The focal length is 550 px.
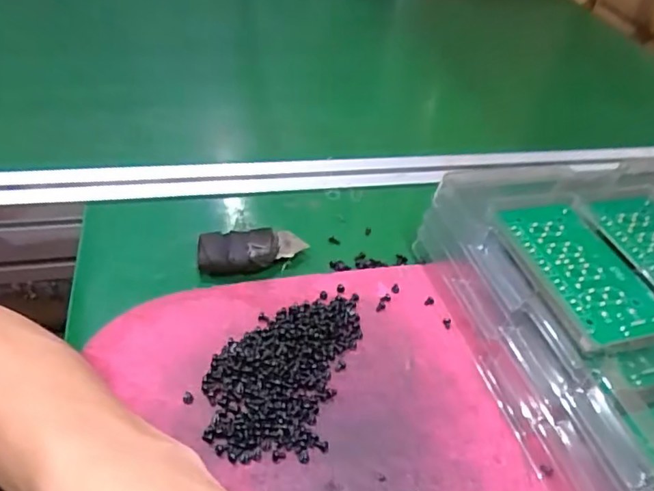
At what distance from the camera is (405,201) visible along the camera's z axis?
440 millimetres

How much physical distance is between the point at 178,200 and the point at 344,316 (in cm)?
17.0

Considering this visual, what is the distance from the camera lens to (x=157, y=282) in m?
0.359

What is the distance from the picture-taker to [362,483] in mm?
269

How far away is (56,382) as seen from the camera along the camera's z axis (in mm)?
231

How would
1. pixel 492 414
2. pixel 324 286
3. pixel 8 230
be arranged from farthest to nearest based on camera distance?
pixel 8 230 → pixel 324 286 → pixel 492 414

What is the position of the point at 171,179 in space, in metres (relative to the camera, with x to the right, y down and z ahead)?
(-0.123, -0.052, 0.436)

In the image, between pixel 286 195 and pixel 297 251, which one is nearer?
pixel 297 251

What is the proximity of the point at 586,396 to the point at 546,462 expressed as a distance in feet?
0.149

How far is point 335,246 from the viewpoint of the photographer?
1.314 feet

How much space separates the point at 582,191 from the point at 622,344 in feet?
0.418

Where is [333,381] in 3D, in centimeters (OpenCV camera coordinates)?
(0.4, 7.6, 30.7)

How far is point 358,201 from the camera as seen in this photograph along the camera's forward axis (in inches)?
17.21

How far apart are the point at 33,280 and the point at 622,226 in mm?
447

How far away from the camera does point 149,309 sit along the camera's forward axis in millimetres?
333

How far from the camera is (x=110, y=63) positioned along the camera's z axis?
568 millimetres

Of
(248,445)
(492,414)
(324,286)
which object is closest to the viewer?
(248,445)

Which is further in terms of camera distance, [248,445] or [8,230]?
[8,230]

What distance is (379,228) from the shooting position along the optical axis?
0.417 metres

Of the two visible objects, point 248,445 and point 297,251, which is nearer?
point 248,445

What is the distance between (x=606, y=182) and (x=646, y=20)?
0.935 metres

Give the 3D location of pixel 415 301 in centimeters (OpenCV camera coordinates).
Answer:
(5.8, 3.6, 35.7)

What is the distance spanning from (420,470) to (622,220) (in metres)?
0.213
